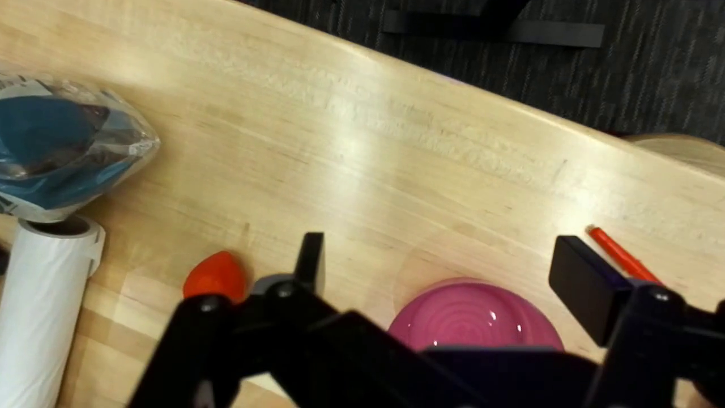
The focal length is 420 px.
### Give an estimate of the distance between the red stick at (x=623, y=255) and the magenta-pink bowl at (x=476, y=317). I need it in centimeters. No need to be exact. Answer in a sentence.
In the real scene, the red stick at (x=623, y=255) and the magenta-pink bowl at (x=476, y=317) are separated by 11cm, point to point.

### In this picture, how far from the camera is the surface at (x=615, y=141)? I need it in centimeters. No need to be exact. Answer in a sentence.
The distance from the camera to the surface at (x=615, y=141) comes out to 29cm.

### What's the distance to the red toy at (x=216, y=275) from the camera position? I need it in centimeters. No need to be exact. Answer in a sentence.
The estimated depth of the red toy at (x=216, y=275) from the camera is 32cm.

### Relative to the camera, is the white roll at (x=42, y=317) farther off than the red stick at (x=623, y=255)? True or false?
true

### Which one's further back, the surface at (x=106, y=68) or the surface at (x=689, y=284)? Answer in a sentence.
When the surface at (x=106, y=68) and the surface at (x=689, y=284) are compared by camera distance, the farther is the surface at (x=106, y=68).

### Camera distance of the magenta-pink bowl at (x=476, y=317)? I need it in centimeters. No need to be exact. Answer in a sentence.
The depth of the magenta-pink bowl at (x=476, y=317) is 32cm.

### What is the distance between the camera and the surface at (x=608, y=97)? I need it in centimeters. No need to be exact. Answer in a sentence.
In this image, the depth of the surface at (x=608, y=97) is roughly 112cm.

### Give an estimate of the distance between the surface at (x=106, y=68) and the red toy at (x=216, y=275). I need it in centimeters. No need to be exact. Answer in a sentence.
Between the surface at (x=106, y=68) and the red toy at (x=216, y=275), the distance is 19cm.

